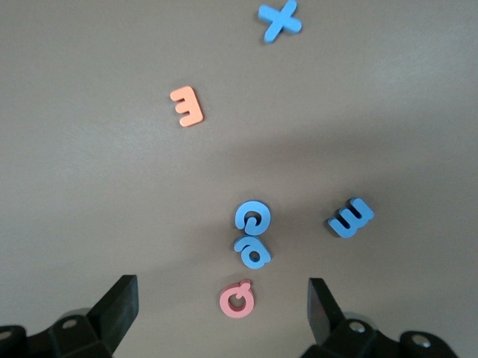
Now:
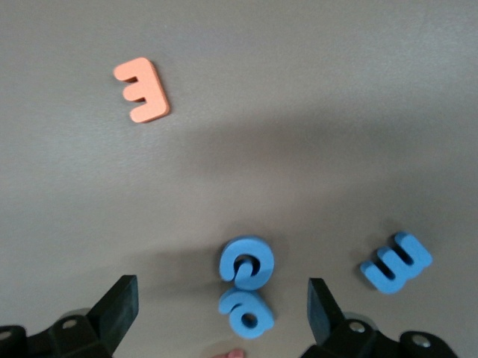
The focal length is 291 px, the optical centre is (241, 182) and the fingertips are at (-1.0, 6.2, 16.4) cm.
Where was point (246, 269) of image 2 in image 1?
[252, 221]
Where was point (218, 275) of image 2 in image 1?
[234, 225]
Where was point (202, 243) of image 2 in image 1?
[223, 205]
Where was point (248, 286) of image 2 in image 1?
[253, 233]
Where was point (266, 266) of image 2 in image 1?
[265, 219]
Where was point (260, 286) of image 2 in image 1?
[261, 232]
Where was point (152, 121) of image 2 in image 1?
[193, 125]
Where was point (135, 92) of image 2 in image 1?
[183, 107]
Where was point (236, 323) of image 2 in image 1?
[245, 258]
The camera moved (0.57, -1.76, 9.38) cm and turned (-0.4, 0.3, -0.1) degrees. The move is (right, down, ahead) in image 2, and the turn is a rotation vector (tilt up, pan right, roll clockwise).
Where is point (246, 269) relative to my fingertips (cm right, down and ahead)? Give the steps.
In image 1: (252, 221)
Lens distortion: small
Without the rotation = (252, 221) rotated by (0.4, -0.3, 0.1) degrees = (250, 219)
Parallax in y = 219 − 269 = -50 px
Pixels from centre = 219 − 182 = 37 px
Depth = (focal length × move down − pixels from centre × move ahead) ÷ parallax = (291 × (-1.76) − 37 × 9.38) ÷ (-50) = (-512.16 − 347.06) ÷ (-50) = -859.22 ÷ (-50) = 17.2 cm
Right of the camera = (x − centre x) × depth ÷ focal length = (246 − 241) × 17.2 ÷ 291 = 0.3 cm
Down from the camera = (y − centre y) × depth ÷ focal length = (269 − 182) × 17.2 ÷ 291 = 5.1 cm
Offset = (right, down, depth) − fingertips = (0.3, 5.1, 17.2) − (-1.0, 6.2, 16.4) = (1.3, -1.1, 0.8) cm
Would the fingertips close on that exact spot? maybe
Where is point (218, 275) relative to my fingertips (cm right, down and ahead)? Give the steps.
In image 1: (234, 225)
Lens distortion: small
Without the rotation = (234, 225) rotated by (0.4, -0.3, 0.1) degrees = (232, 223)
Parallax in y = 223 − 275 = -52 px
Pixels from centre = 223 − 182 = 41 px
Depth = (focal length × move down − pixels from centre × move ahead) ÷ parallax = (291 × (-1.76) − 41 × 9.38) ÷ (-52) = (-512.16 − 384.58) ÷ (-52) = -896.74 ÷ (-52) = 17.2 cm
Right of the camera = (x − centre x) × depth ÷ focal length = (218 − 241) × 17.2 ÷ 291 = -1.4 cm
Down from the camera = (y − centre y) × depth ÷ focal length = (275 − 182) × 17.2 ÷ 291 = 5.5 cm
Offset = (right, down, depth) − fingertips = (-1.4, 5.5, 17.2) − (-1.0, 6.2, 16.4) = (-0.4, -0.7, 0.8) cm
Would the fingertips close on that exact spot? maybe
